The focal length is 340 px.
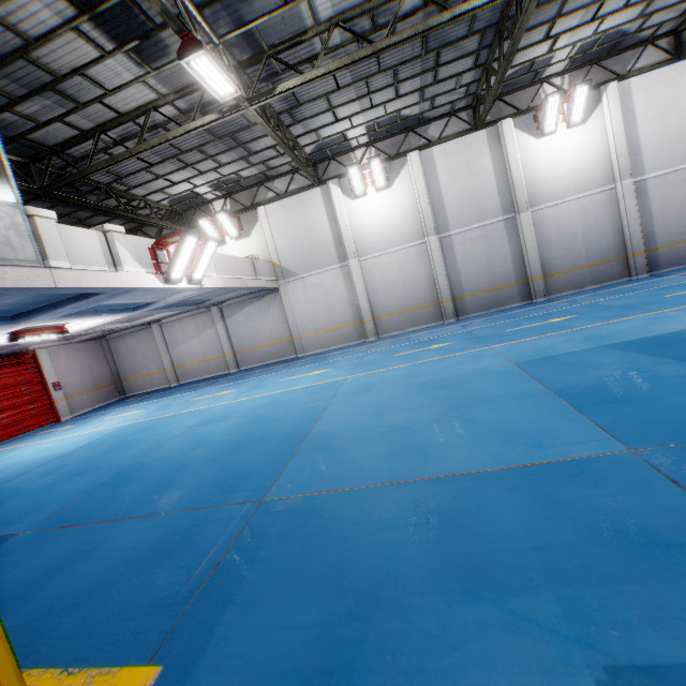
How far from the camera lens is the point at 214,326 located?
19.3 metres

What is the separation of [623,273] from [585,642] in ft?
58.1

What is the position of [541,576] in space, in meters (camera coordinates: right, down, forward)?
(1.32, 1.55, 2.28)

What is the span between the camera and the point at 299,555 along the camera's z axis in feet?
10.1

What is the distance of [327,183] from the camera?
54.4 ft

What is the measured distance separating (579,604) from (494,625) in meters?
0.52

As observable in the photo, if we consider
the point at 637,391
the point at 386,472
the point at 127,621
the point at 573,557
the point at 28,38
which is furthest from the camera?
the point at 28,38

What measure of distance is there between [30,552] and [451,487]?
17.7 feet

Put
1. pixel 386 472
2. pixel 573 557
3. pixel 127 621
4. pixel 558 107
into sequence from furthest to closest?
pixel 558 107
pixel 386 472
pixel 127 621
pixel 573 557

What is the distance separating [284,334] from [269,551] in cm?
1575

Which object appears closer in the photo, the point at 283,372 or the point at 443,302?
the point at 283,372

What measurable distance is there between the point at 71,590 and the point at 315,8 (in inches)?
467

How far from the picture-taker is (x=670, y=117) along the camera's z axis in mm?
13812

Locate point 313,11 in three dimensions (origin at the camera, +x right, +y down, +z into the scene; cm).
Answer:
(-72, -813, 841)

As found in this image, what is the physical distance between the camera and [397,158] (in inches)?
627

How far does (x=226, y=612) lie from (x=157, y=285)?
341 inches

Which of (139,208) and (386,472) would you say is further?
(139,208)

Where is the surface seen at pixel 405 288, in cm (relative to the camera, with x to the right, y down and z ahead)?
(308, -266, 1683)

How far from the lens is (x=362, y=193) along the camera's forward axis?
1631cm

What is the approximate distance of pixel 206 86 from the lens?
7.81 metres

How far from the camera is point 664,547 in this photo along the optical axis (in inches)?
89.0

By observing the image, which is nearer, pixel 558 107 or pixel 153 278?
pixel 153 278

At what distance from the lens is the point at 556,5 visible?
34.1 feet
